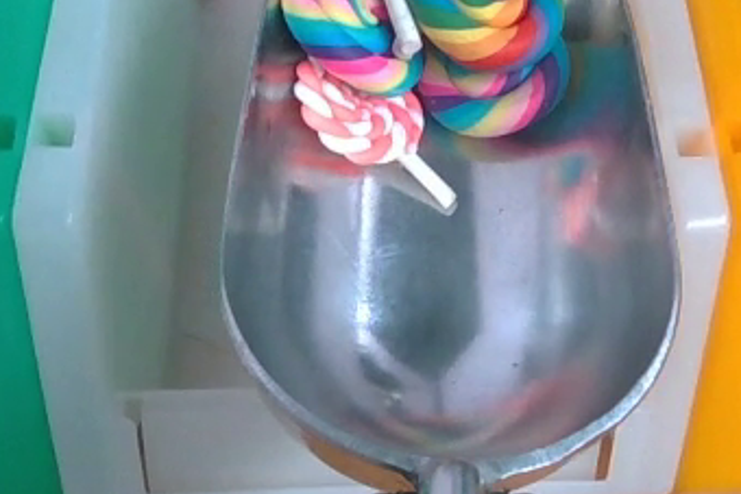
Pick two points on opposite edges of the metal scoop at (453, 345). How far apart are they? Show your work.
Physical size ≈ 5.3 cm
Opposite edges: (230, 327), (660, 363)
Size in pixels = sqrt((660 - 230)^2 + (363 - 327)^2) = 432 px
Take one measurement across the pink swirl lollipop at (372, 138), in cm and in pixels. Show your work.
Physical size ≈ 1.2 cm
Opposite edges: (360, 164), (395, 96)
Size in pixels = sqrt((395 - 360)^2 + (164 - 96)^2) = 76 px
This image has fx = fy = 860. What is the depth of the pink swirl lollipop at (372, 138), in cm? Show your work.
Depth = focal length * physical size / size in pixels = 860 * 1.2 / 76 = 13.6 cm
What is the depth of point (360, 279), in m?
0.125
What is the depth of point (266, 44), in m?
0.130
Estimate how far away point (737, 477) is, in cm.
17.5
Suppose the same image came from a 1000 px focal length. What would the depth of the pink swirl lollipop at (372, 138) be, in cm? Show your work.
Depth = focal length * physical size / size in pixels = 1000 * 1.2 / 76 = 15.8 cm
